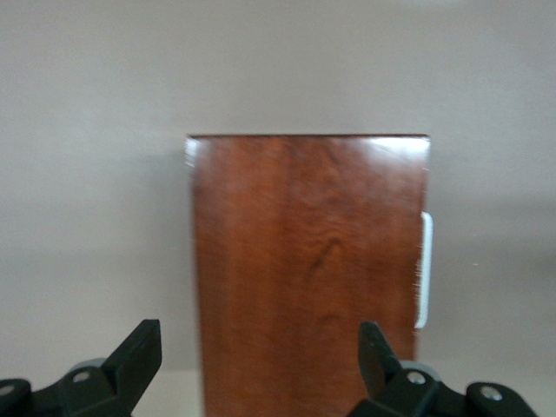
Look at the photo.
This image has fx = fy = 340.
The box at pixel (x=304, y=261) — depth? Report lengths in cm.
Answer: 37.5
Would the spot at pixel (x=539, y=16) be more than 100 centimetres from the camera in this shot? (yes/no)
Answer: no
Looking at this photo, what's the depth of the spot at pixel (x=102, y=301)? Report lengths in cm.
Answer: 59.1
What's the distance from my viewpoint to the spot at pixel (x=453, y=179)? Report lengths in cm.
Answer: 59.1
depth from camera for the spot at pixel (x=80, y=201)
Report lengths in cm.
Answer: 56.3
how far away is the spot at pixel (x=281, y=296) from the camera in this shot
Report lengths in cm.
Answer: 38.0
